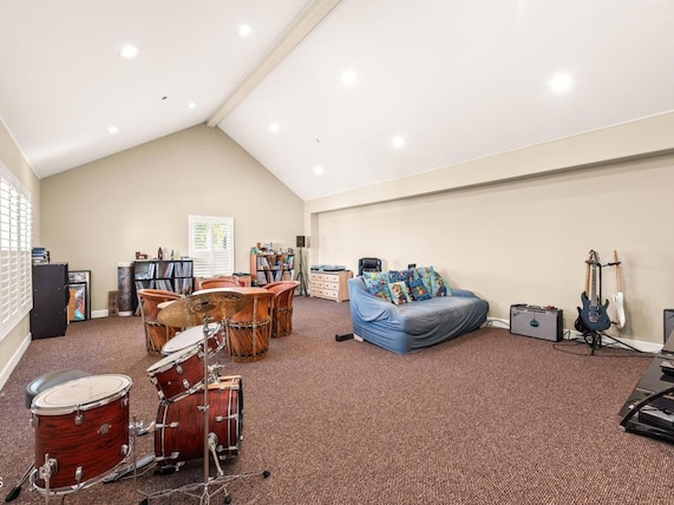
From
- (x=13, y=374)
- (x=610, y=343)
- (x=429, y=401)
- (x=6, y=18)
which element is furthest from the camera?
(x=610, y=343)

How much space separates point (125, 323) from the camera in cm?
560

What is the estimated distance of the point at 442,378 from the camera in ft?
10.6

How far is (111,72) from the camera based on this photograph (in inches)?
123

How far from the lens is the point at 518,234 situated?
16.8 feet

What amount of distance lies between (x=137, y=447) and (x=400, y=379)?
2.18 meters

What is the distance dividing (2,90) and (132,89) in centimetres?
127

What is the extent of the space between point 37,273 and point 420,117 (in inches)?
230

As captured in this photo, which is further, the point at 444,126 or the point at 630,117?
the point at 444,126

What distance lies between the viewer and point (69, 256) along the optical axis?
598 centimetres

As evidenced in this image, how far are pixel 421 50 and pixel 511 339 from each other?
12.7 feet

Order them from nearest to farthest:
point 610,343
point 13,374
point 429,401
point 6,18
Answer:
point 6,18, point 429,401, point 13,374, point 610,343

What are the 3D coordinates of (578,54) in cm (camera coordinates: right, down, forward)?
(242, -198, 340)

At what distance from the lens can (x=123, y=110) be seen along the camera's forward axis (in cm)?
423

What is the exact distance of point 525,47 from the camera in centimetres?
349

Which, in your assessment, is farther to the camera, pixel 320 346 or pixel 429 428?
pixel 320 346

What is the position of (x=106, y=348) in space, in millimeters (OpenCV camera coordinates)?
(-2937, 1224, 4191)

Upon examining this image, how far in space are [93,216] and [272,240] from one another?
374 cm

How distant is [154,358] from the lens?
384 cm

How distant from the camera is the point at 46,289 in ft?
15.1

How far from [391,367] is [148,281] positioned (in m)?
5.14

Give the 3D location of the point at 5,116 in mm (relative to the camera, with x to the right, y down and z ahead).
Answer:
(-3182, -1308, 3132)

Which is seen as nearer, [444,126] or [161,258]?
[444,126]
